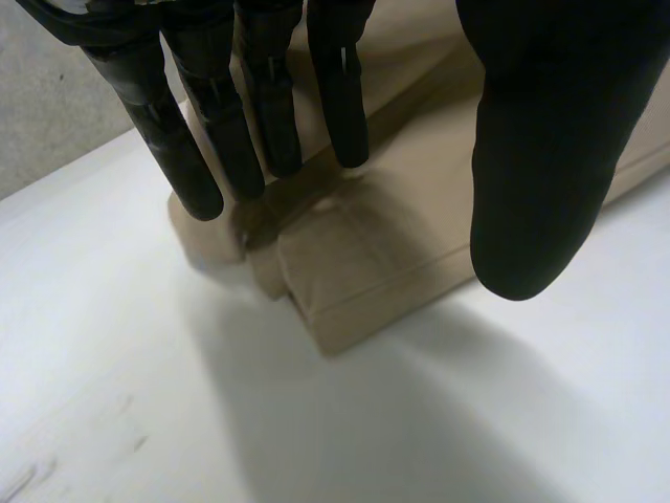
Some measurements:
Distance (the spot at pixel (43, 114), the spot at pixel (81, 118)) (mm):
45
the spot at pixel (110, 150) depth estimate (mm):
583
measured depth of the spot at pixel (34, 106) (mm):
562
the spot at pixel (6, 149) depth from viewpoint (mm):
565
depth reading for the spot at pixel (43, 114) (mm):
571
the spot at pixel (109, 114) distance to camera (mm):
612
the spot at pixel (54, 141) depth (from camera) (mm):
590
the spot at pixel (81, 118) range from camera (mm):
595
